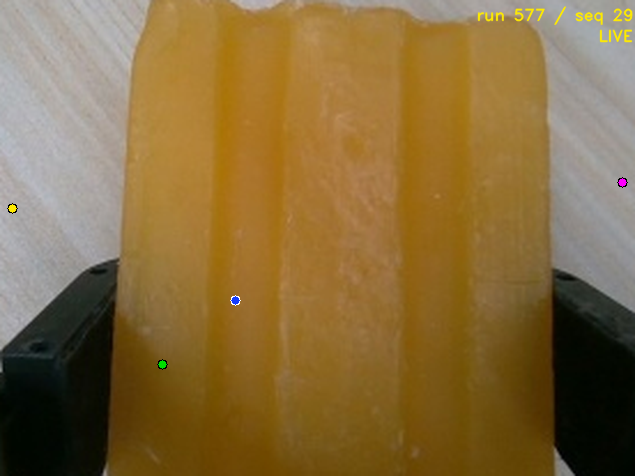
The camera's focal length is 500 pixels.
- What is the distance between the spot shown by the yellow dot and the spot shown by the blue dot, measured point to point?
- The distance of the spot shown by the yellow dot from the spot shown by the blue dot is about 0.065 m.
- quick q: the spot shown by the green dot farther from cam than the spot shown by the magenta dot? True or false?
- false
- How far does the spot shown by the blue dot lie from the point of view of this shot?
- The spot shown by the blue dot appears at a camera distance of 0.071 m.
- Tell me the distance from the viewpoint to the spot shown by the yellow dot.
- Looking through the camera, the spot shown by the yellow dot is about 0.103 m away.
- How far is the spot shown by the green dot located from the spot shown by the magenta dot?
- The Euclidean distance from the spot shown by the green dot to the spot shown by the magenta dot measures 0.113 m.
